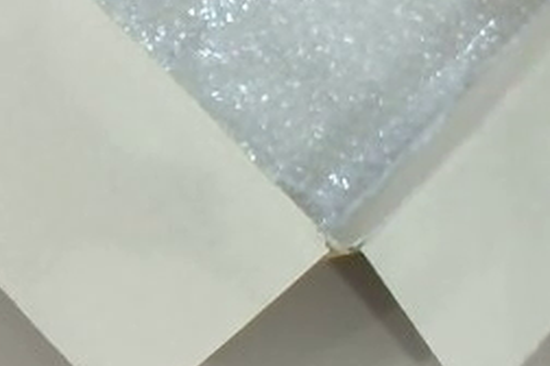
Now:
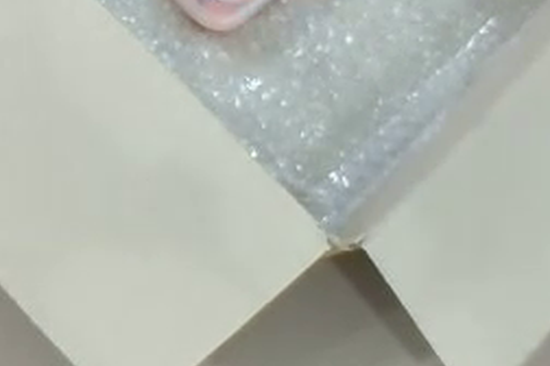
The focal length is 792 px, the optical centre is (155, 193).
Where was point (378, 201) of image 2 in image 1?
[377, 203]
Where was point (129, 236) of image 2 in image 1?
[129, 238]
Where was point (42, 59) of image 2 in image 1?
[41, 61]
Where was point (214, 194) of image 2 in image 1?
[214, 197]
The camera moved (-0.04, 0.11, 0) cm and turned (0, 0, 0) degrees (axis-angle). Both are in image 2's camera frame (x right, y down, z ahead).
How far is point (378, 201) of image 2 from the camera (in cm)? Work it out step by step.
In image 1: (377, 203)
Lens distortion: too large to triangulate
Depth ≈ 35.7 cm
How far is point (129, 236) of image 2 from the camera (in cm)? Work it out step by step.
In image 1: (129, 238)
Lens distortion: small
Without the rotation = (129, 238) rotated by (0, 0, 0) degrees = (129, 238)
Shift in y = 238 − 236 = 2 px, too small to triangulate
Depth ≈ 34.4 cm
